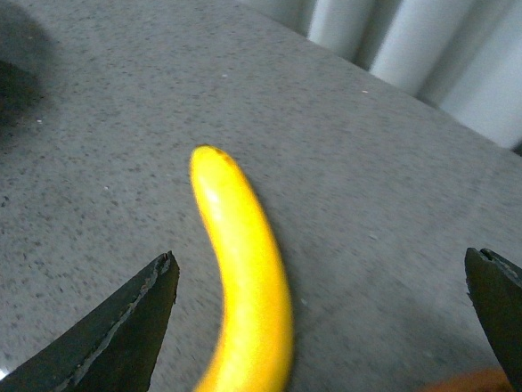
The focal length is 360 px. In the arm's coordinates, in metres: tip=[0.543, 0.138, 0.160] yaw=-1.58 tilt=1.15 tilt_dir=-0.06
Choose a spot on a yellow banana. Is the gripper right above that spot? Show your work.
Yellow banana: at (250, 361)
Spot straight below the gripper: (271, 336)
Error right in the image ~ -0.010 m
Error up in the image ~ -0.011 m
Image right, in the arm's axes = (cos(yaw), sin(yaw)) = (cos(-1.58), sin(-1.58)) = (-0.009, -1.000)
Image up, in the arm's axes = (-sin(yaw), cos(yaw)) = (1.000, -0.009)
Move = error right * image right + error up * image up = -0.010 * (-0.009, -1.000) + (-0.011) * (1.000, -0.009) = (-0.011, 0.010) m
Target = tip + move = (0.543, 0.138) + (-0.011, 0.010) = (0.532, 0.148) m
Length of the move = sqrt((-0.011)**2 + 0.010**2) = 0.015 m
Lined up (within 0.02 m)? 0.015 < 0.02, so yes
